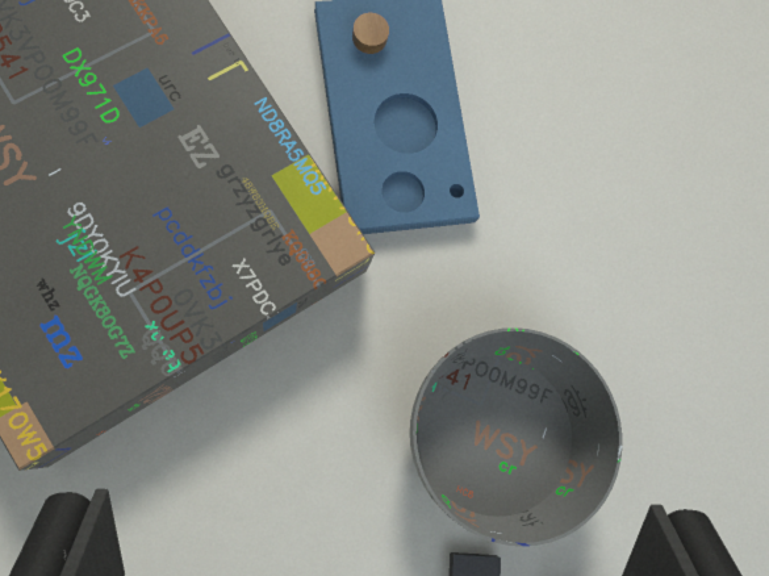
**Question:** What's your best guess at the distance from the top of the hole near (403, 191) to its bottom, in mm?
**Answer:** 4

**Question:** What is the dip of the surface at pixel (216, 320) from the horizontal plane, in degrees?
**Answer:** 0

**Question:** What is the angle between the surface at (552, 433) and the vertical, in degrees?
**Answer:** 90

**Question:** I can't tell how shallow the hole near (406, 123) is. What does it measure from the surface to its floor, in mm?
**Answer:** 5

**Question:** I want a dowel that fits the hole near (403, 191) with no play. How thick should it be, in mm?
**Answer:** 21

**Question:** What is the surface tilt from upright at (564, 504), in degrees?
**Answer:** 16

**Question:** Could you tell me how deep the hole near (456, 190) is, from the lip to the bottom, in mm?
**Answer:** 6

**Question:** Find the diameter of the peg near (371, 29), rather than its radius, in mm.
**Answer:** 17

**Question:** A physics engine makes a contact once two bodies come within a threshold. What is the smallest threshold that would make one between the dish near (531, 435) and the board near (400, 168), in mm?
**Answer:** 60

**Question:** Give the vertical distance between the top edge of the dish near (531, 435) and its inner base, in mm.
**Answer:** 31

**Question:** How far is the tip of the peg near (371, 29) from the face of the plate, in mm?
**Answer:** 7

